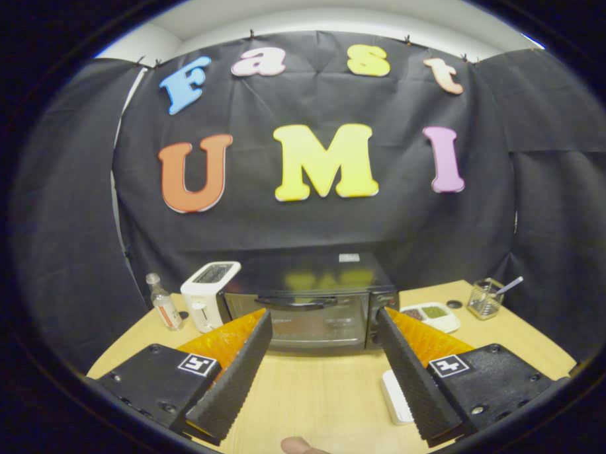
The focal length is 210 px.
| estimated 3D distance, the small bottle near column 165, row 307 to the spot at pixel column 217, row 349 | 52.3 centimeters |
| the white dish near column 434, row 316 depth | 44.1 centimeters |
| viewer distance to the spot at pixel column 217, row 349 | 8.6 centimeters |
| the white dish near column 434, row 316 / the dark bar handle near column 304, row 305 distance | 38.5 centimeters |
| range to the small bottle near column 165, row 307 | 44.6 centimeters |
